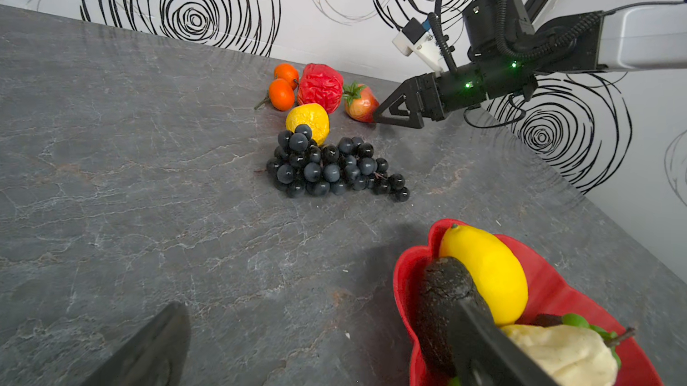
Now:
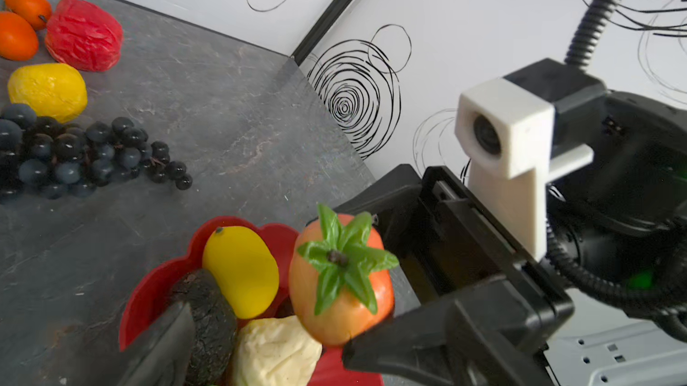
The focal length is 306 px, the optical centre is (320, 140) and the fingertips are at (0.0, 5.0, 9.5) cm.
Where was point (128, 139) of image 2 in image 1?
[363, 152]
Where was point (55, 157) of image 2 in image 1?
[322, 163]
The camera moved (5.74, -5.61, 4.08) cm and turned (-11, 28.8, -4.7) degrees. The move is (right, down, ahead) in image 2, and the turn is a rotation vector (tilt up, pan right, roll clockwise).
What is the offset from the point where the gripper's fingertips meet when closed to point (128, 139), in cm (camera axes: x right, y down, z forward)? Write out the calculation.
Match in image 1: (363, 152)
Lens distortion: small
Without the rotation = (363, 152) rotated by (11, -28.8, 4.7) degrees = (204, 88)
Parallax in x = 204 - 128 = 76 px
Pixels from centre = 204 - 320 = -116 px
Depth = (focal length * move right - pixels from centre * move ahead) / parallax = (306 * 5.74 - (-116) * 4.08) / 76 = (1756.44 - (-473.28)) / 76 = 2229.72 / 76 = 29.3 cm
Right of the camera ~ -18.5 cm
Down from the camera ~ 0.0 cm
From the fingertips = (right, down, depth) - fingertips = (-18.5, 0.0, 29.3) - (0.0, 5.0, 9.5) = (-18.5, -5.0, 19.8) cm
Between the fingers? no
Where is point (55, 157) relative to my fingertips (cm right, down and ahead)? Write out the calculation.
Match in image 1: (322, 163)
Lens distortion: small
Without the rotation = (322, 163) rotated by (11, -28.8, 4.7) degrees = (154, 95)
Parallax in x = 154 - 55 = 99 px
Pixels from centre = 154 - 320 = -166 px
Depth = (focal length * move right - pixels from centre * move ahead) / parallax = (306 * 5.74 - (-166) * 4.08) / 99 = (1756.44 - (-677.28)) / 99 = 2433.72 / 99 = 24.6 cm
Right of the camera = (x - centre x) * depth / focal length = (55 - 320) * 24.6 / 306 = -21.3 cm
Down from the camera = (y - centre y) * depth / focal length = (157 - 140) * 24.6 / 306 = 1.4 cm
From the fingertips = (right, down, depth) - fingertips = (-21.3, 1.4, 24.6) - (0.0, 5.0, 9.5) = (-21.3, -3.6, 15.1) cm
Between the fingers? no
